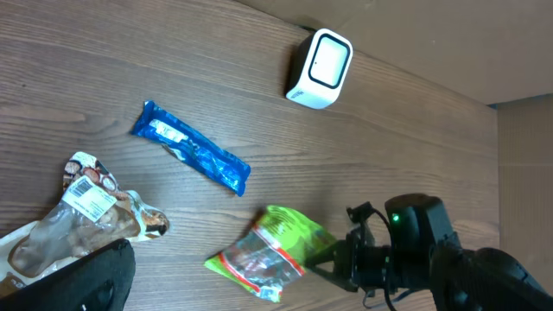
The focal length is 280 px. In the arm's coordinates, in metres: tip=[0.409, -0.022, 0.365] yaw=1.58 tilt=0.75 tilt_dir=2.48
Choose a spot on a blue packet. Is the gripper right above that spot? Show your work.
Blue packet: at (158, 126)
Where the gripper would land: (151, 199)
Offset right in the picture ≈ 0.000 m
Offset up in the picture ≈ 0.105 m
Picture right, in the arm's axes = (cos(yaw), sin(yaw)) = (cos(1.58), sin(1.58)) = (-0.009, 1.000)
Picture up, in the arm's axes = (-sin(yaw), cos(yaw)) = (-1.000, -0.009)
Move = offset right × picture right + offset up × picture up = 0.000 × (-0.009, 1.000) + 0.105 × (-1.000, -0.009) = (-0.105, -0.001) m
Target = tip + move = (0.409, -0.022) + (-0.105, -0.001) = (0.304, -0.023) m
Length of the move = √((-0.105)² + (-0.001)²) = 0.105 m
Lined up (within 0.02 m)? 0.105 ≥ 0.02, so no
